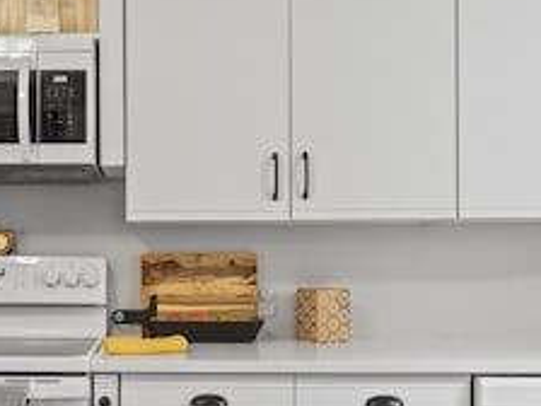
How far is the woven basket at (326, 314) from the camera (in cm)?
305.7
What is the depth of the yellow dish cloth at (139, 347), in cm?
269.5
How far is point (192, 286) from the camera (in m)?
3.13
